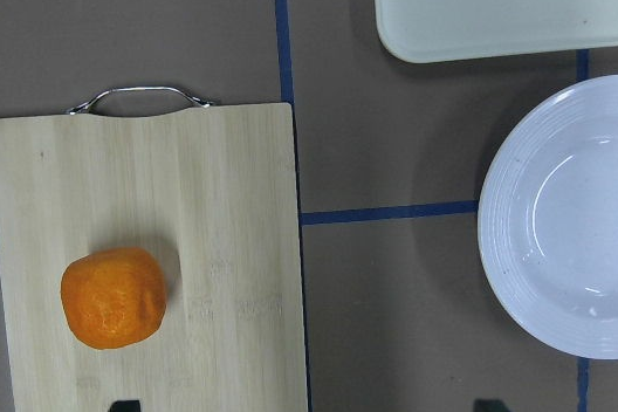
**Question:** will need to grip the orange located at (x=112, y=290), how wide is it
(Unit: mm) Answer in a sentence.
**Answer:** To fit around the orange located at (x=112, y=290), the fingers should spread 72 millimetres.

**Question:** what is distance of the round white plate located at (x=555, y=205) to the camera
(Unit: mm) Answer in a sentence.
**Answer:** The distance between the lens and the round white plate located at (x=555, y=205) is 443 millimetres.

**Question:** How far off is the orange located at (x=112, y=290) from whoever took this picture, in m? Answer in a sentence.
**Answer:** In camera coordinates, the orange located at (x=112, y=290) has a depth of 0.378 metres.

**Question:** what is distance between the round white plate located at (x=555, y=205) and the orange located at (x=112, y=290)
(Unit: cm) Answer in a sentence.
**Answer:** The 3D distance between the round white plate located at (x=555, y=205) and the orange located at (x=112, y=290) comes to 35.5 centimetres.

